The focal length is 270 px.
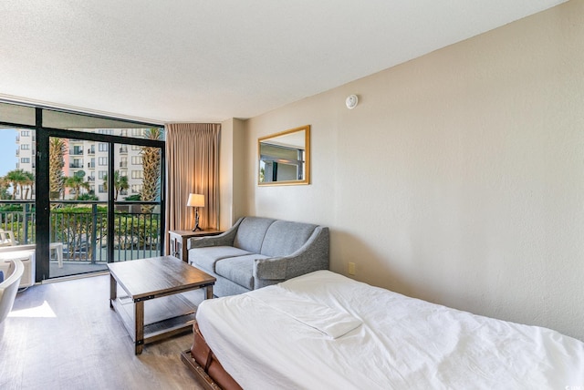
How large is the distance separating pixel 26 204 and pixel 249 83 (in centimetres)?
333

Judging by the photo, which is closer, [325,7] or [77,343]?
[325,7]

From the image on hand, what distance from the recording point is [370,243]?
8.43ft

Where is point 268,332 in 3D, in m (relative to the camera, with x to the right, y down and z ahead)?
(-0.13, 0.74, 1.46)

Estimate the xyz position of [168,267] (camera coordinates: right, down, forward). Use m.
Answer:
(-1.25, 0.73, 2.72)

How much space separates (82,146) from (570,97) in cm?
516

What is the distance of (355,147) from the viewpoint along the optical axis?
2.71 m

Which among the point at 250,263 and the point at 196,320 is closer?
the point at 196,320

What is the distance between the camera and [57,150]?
3.68 meters

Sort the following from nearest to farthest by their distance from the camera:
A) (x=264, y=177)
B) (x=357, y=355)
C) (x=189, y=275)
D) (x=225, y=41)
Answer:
(x=357, y=355) → (x=225, y=41) → (x=189, y=275) → (x=264, y=177)

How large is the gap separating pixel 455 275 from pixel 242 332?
161 centimetres

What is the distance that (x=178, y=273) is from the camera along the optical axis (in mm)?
2518

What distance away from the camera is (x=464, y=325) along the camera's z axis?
151 centimetres

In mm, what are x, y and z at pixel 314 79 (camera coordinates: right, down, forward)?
(224, -1159, 2707)

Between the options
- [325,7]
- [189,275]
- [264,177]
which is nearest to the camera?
[325,7]

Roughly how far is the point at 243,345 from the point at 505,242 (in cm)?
179

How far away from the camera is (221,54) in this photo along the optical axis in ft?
7.23

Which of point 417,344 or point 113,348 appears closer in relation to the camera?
point 417,344

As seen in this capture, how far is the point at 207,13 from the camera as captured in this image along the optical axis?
1.69 meters

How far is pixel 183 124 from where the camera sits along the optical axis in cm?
436

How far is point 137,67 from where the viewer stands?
2.43 m

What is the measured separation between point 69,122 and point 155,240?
209 cm

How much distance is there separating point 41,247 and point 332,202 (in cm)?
382
